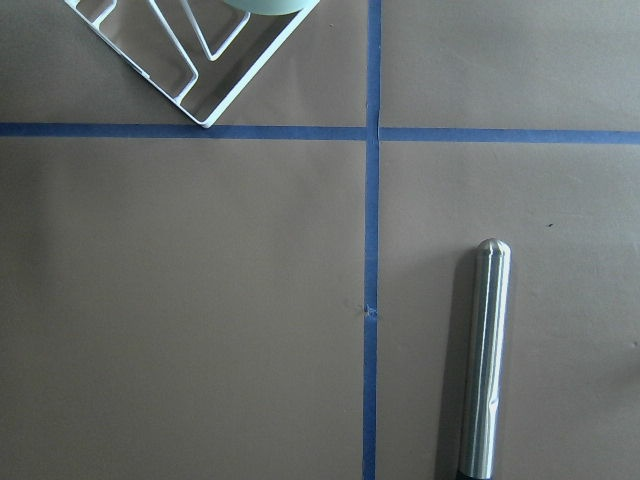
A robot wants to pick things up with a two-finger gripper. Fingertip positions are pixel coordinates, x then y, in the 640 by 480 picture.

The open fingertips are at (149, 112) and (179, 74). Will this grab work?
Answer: Yes

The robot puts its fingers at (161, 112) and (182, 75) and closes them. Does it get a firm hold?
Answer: Yes

